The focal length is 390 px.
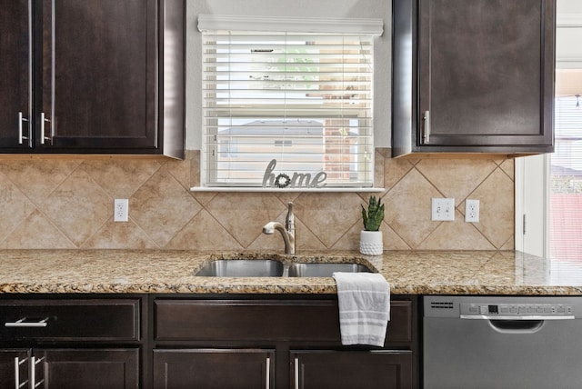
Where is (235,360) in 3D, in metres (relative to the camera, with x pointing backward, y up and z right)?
(-1.35, -0.57, -0.19)

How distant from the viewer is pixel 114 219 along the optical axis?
2051mm

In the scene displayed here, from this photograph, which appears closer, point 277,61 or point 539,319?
point 539,319

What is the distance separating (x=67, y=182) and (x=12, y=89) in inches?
21.5

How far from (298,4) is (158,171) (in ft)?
3.74

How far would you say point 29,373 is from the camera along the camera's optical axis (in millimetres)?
1327

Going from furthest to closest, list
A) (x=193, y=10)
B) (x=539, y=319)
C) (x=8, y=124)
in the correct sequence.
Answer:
(x=193, y=10), (x=8, y=124), (x=539, y=319)

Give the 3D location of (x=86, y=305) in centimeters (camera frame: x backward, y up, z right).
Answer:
(-134, -38, -70)

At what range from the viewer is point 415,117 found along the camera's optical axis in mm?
1700

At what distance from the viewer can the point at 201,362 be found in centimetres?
135

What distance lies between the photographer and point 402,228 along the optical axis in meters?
2.07

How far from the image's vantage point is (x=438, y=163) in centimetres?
206

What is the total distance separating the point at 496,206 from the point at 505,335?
2.98 feet

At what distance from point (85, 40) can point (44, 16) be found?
0.20 metres

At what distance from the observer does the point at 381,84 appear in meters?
2.07

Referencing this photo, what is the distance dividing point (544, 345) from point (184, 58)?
78.0 inches

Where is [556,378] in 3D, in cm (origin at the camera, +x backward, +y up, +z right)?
(-133, -62, 89)

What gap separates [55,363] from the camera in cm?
134

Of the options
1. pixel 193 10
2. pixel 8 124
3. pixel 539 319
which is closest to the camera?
pixel 539 319

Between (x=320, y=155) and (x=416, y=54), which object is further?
(x=320, y=155)

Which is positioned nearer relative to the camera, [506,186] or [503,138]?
[503,138]

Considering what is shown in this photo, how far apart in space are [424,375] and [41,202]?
6.48ft

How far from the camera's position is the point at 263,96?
207cm
